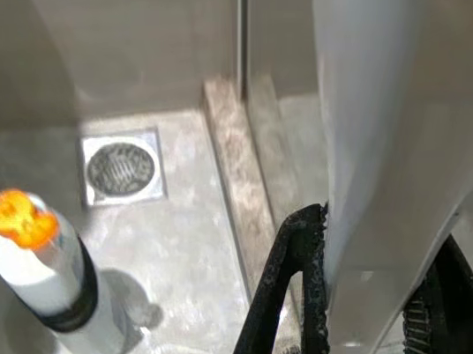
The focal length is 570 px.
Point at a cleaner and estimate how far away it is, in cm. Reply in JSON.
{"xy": [39, 253], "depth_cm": 40.1}
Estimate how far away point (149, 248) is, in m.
0.66
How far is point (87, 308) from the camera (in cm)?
48.7
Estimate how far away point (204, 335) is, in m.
0.62
